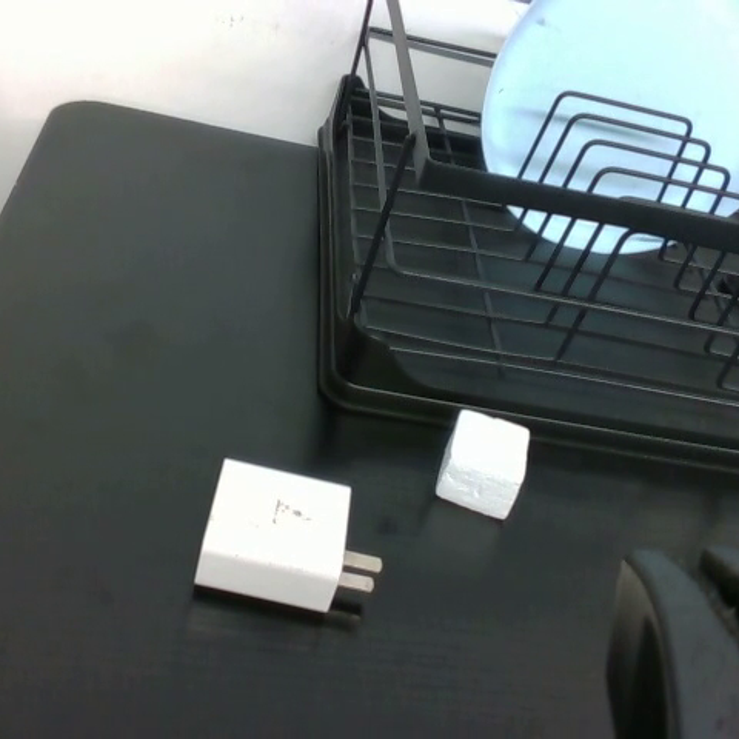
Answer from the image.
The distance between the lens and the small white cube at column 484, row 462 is 44cm.
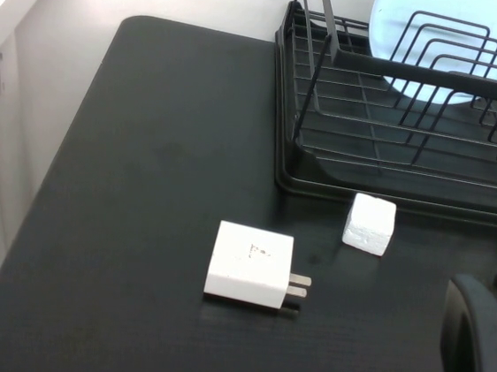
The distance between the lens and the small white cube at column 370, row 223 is 44cm.
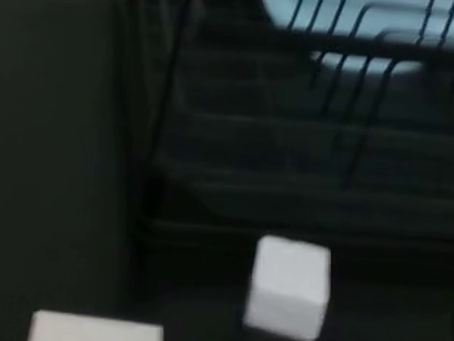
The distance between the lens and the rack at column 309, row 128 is 59cm.
